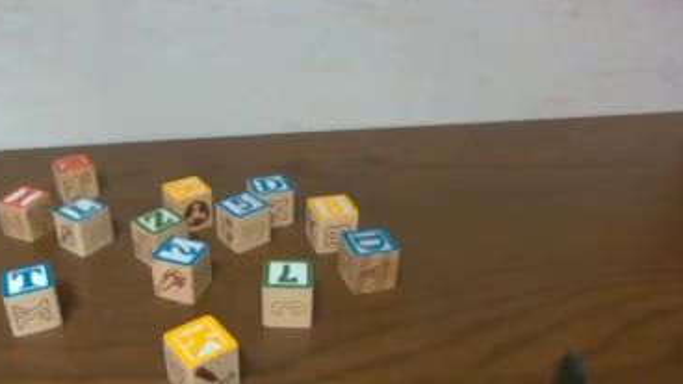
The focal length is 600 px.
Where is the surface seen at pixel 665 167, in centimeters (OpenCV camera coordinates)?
(28.5, -2.0, 59.7)

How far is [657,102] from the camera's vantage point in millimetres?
728

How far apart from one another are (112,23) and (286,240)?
0.27 meters

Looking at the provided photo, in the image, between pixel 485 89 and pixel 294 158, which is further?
pixel 485 89

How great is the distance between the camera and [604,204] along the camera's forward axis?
52.6cm

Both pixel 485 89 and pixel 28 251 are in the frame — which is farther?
pixel 485 89

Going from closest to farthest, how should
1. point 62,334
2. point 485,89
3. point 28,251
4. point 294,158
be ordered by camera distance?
point 62,334 → point 28,251 → point 294,158 → point 485,89

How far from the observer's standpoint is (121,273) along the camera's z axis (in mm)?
397

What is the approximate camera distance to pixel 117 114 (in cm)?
57.7

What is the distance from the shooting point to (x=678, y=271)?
1.467 ft

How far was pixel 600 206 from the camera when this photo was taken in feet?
1.71

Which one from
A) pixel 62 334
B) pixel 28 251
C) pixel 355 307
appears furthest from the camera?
pixel 28 251

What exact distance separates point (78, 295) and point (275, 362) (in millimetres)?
143

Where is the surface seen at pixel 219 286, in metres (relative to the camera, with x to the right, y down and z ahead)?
(-0.081, 0.063, 0.393)

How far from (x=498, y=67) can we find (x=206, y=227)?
0.37m

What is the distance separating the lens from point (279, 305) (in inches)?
14.04

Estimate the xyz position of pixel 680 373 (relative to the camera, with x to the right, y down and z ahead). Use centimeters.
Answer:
(18.2, 10.0, 35.7)

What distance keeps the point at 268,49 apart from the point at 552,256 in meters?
0.32

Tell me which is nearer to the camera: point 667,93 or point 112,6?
point 112,6

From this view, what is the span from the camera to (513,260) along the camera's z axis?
1.461ft

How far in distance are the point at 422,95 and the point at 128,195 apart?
0.32 m

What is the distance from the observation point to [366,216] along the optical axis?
0.49 meters

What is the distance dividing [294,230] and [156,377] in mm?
174
